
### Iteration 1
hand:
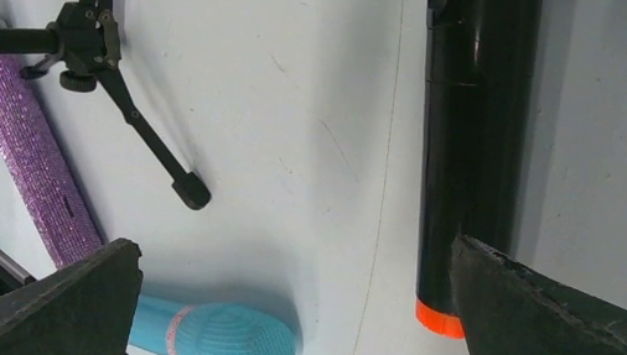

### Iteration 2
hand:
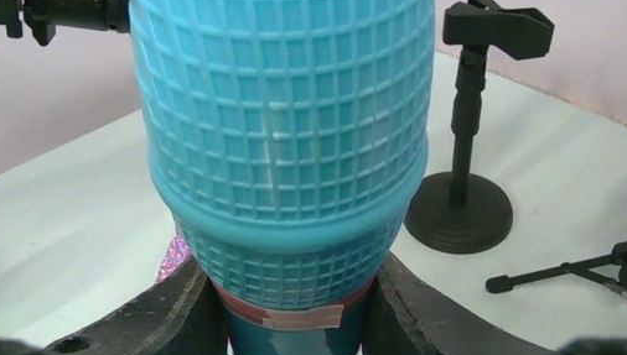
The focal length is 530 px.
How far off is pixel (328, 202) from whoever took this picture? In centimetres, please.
Roughly 7.0 centimetres.
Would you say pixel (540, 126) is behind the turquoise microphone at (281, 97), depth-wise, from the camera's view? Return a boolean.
True
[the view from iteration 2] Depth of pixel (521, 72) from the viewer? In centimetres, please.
Roughly 75.8 centimetres.
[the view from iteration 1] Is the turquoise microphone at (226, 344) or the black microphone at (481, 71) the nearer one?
The black microphone.
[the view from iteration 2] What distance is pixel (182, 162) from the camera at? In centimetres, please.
Roughly 6.9 centimetres.
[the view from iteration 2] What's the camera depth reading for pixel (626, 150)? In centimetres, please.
Roughly 60.9 centimetres.
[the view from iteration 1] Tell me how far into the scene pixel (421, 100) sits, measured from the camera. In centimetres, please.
Roughly 22.1 centimetres.
